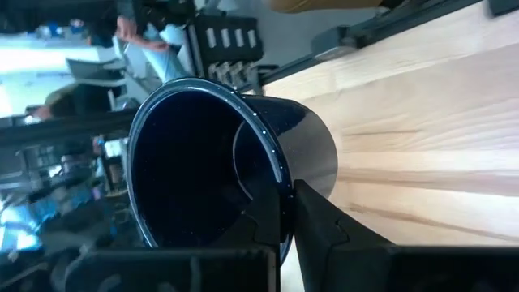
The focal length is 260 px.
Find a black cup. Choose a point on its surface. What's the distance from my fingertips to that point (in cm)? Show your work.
Where the fingertips would meet: at (285, 194), depth ≈ 11.0 cm
Black cup: at (224, 144), depth ≈ 17.6 cm
Forward = object depth − fingertip depth = 17.6 − 11.0 = 6.6 cm
Right of the fingertips ≈ -3.5 cm
Down from the fingertips ≈ -2.2 cm
Distance = √(forward² + right² + down²) = √(6.6² + (-3.5)² + (-2.2)²) = 7.8 cm
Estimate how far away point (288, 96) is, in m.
0.473
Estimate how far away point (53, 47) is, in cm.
357.4
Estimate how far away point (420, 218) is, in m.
0.325
